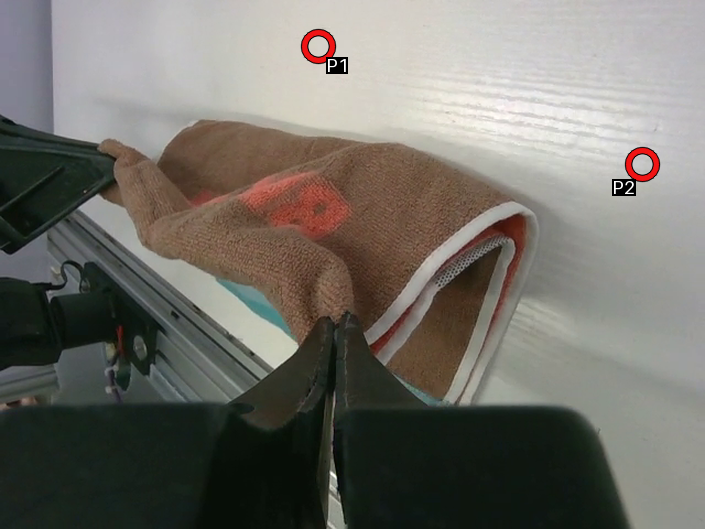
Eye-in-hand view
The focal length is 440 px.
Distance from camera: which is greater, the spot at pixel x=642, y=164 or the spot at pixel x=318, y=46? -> the spot at pixel x=318, y=46
